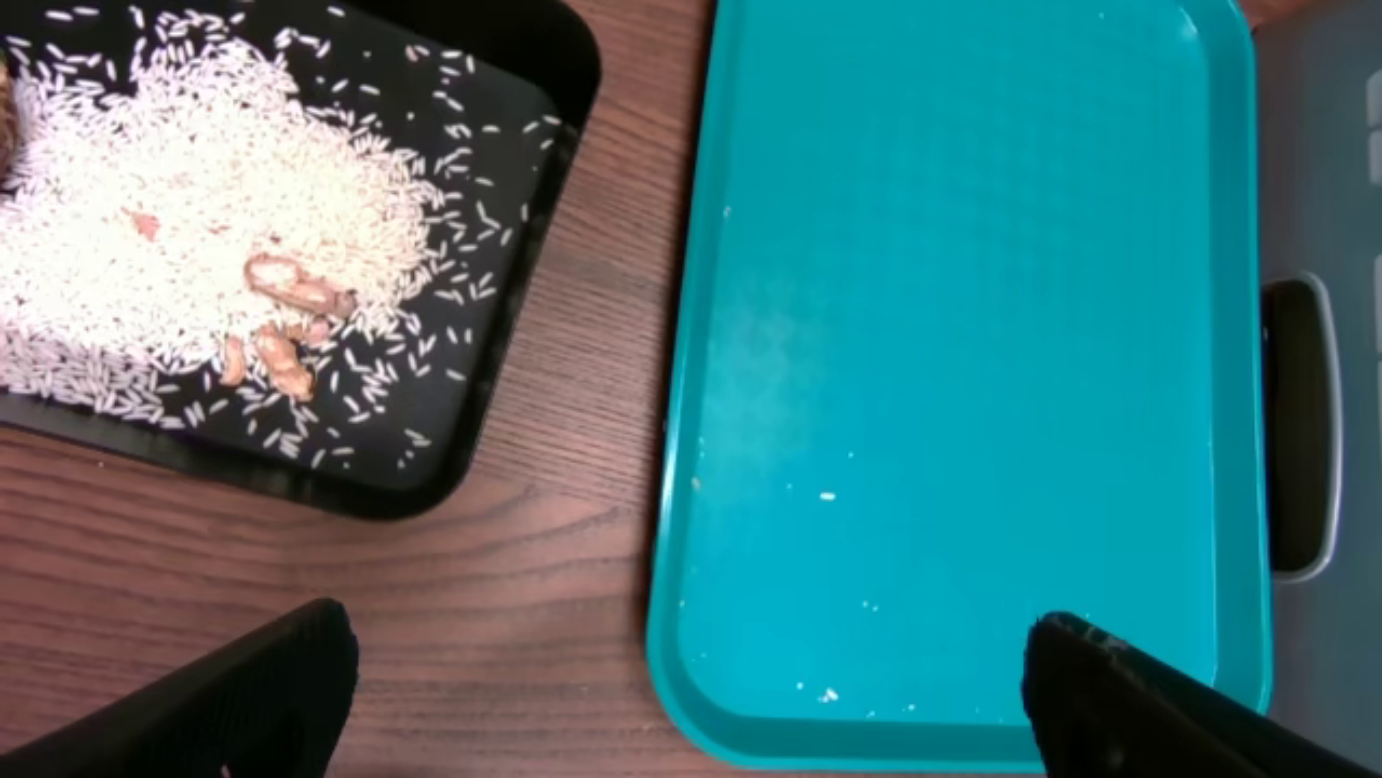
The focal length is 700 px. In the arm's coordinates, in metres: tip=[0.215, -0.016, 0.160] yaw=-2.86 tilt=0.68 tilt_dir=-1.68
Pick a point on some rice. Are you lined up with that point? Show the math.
Rice: pixel (152, 240)
Spot straight below the gripper: (552, 552)
Gap right in the image ≈ -0.133 m
Gap up in the image ≈ 0.100 m
Image right, in the arm's axes = (cos(yaw), sin(yaw)) = (cos(-2.86), sin(-2.86)) = (-0.961, -0.278)
Image up, in the arm's axes = (-sin(yaw), cos(yaw)) = (0.278, -0.961)
Move = gap right × image right + gap up × image up = -0.133 × (-0.961, -0.278) + 0.100 × (0.278, -0.961) = (0.156, -0.059) m
New position = tip + move = (0.215, -0.016) + (0.156, -0.059) = (0.371, -0.075) m
Length of the move = √(0.156² + (-0.059)²) = 0.167 m
Lined up (within 0.02 m)? 0.167 ≥ 0.02, so no
